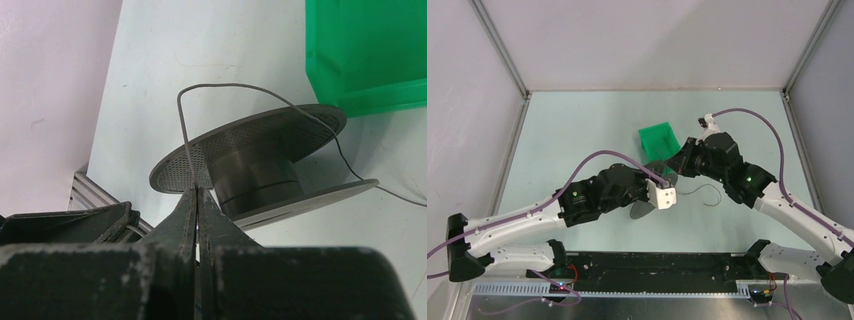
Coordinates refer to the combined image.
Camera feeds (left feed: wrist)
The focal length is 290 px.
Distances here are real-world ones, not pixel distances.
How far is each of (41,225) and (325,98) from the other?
0.889 feet

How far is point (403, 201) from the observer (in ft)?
0.95

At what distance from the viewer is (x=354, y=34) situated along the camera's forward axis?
326mm

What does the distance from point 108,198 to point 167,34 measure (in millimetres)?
375

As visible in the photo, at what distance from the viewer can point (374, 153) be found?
309 millimetres

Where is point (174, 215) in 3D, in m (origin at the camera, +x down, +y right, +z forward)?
(0.020, -0.014, 0.103)

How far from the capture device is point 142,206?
0.56 m

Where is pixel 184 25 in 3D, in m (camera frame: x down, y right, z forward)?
(-0.241, -0.053, 0.512)

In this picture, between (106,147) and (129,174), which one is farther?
(106,147)

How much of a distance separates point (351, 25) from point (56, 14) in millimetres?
605

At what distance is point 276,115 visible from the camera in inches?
9.02

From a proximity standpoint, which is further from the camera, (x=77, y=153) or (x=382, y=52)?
(x=77, y=153)

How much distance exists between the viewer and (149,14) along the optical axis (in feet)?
1.92

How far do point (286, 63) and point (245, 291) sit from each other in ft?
1.27

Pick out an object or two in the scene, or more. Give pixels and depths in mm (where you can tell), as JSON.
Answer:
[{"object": "spool", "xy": [254, 174], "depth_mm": 256}, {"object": "cable", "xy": [228, 84]}]

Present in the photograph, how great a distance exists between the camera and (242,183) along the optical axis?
25.8 cm

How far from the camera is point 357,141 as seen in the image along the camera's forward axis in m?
0.32

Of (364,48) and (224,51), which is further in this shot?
(224,51)
